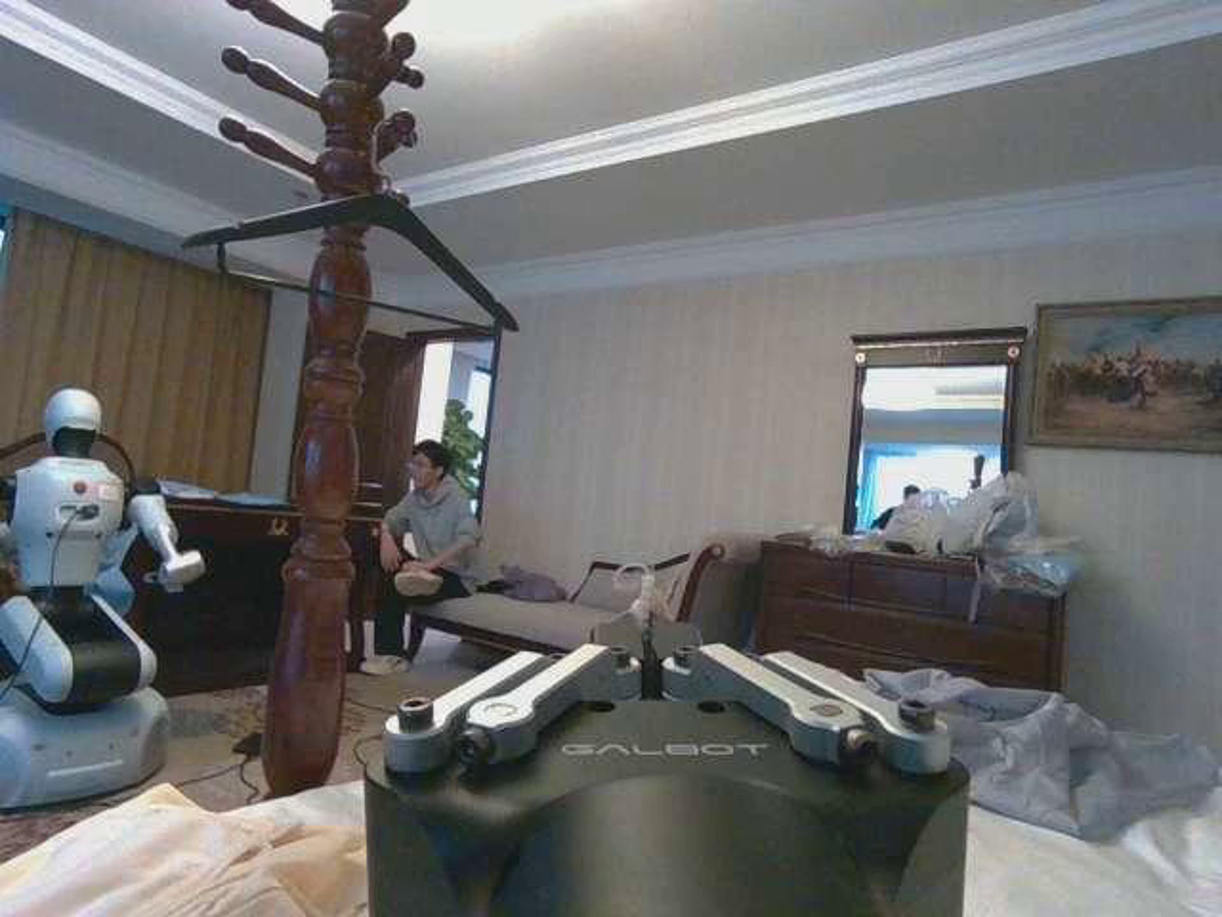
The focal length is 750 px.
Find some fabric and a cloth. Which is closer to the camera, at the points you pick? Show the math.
Fabric: pixel (134, 325), depth ≈ 470.8 cm
Cloth: pixel (440, 520), depth ≈ 403.7 cm
Compare the depths: 403.7 < 470.8
Answer: cloth
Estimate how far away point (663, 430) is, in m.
4.215
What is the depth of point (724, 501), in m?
3.960
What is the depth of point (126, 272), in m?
4.660
